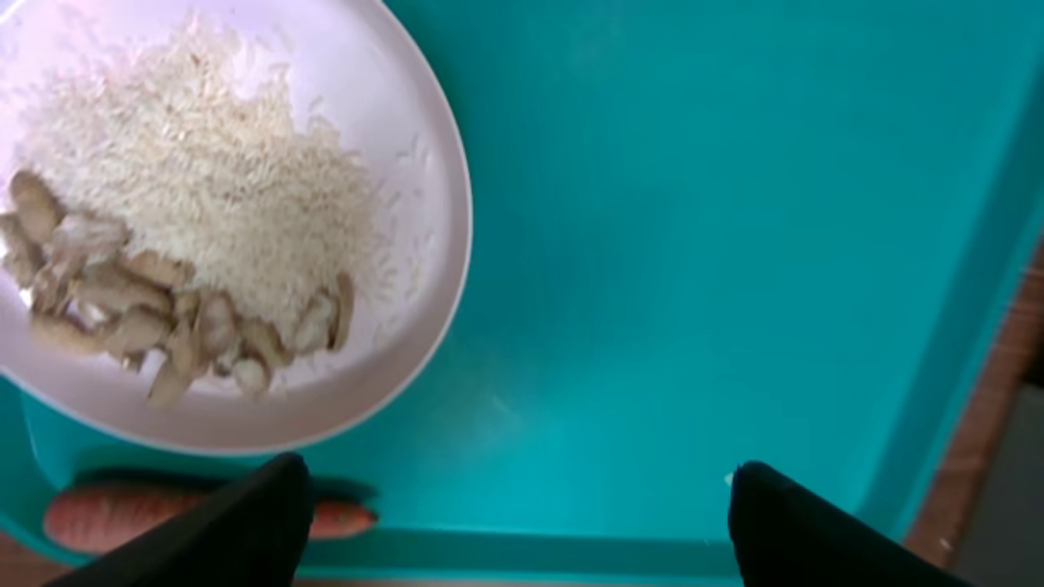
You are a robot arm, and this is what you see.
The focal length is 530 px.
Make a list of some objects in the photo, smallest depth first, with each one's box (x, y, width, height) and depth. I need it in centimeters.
1. white plate: [0, 0, 471, 453]; 18.0 cm
2. white rice: [20, 21, 367, 318]; 18.4 cm
3. orange carrot: [44, 483, 333, 71]; 20.8 cm
4. teal tray: [0, 0, 1044, 582]; 21.5 cm

